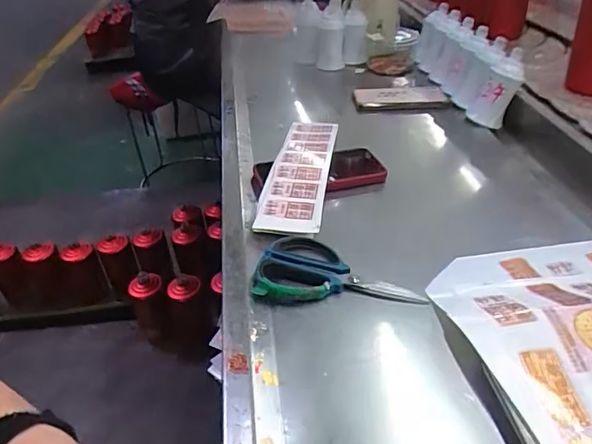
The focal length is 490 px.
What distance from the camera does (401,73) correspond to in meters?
1.022

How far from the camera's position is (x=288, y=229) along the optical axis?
0.546 metres

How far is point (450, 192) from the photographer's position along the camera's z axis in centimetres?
119.3

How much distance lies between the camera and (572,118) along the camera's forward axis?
0.743 metres

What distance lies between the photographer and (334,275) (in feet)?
1.598

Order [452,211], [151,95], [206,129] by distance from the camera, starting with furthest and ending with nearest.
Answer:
[206,129]
[151,95]
[452,211]

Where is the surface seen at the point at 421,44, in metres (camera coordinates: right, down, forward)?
(0.254, -0.361, 0.985)

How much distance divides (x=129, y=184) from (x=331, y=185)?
1.425 metres

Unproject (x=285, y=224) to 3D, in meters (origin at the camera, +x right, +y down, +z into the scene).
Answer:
(-0.012, 0.003, 0.552)

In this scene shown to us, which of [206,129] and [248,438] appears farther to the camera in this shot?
[206,129]

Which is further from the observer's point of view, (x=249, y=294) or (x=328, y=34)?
(x=328, y=34)

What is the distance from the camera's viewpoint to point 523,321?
0.409 m

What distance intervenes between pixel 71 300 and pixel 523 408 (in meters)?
1.253

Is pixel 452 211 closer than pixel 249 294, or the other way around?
pixel 249 294

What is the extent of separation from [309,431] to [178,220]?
1014 mm

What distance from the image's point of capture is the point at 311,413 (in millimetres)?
370

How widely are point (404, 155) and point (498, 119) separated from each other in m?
0.297

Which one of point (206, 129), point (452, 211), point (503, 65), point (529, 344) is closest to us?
point (529, 344)

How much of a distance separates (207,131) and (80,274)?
0.919 m

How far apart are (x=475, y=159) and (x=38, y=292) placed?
1.163 m

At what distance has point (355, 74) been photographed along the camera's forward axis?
3.449ft

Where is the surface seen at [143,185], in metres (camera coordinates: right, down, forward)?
(-0.581, -0.139, 1.853)

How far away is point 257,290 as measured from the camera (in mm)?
466
